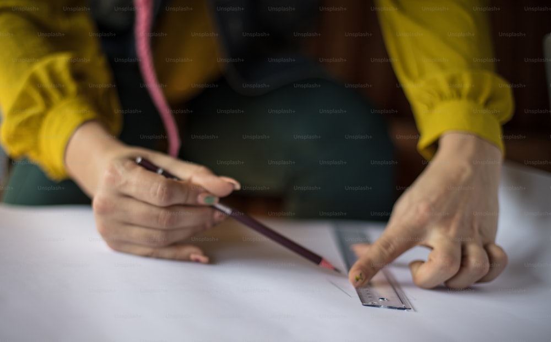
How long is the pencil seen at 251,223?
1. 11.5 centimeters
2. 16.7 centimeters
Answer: 2
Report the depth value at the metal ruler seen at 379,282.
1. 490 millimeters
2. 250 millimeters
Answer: 1
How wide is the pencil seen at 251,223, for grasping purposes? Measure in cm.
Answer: 0.6 centimeters.
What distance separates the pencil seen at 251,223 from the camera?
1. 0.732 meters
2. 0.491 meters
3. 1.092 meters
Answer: 2
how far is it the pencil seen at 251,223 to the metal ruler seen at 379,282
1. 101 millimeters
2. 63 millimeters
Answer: 1
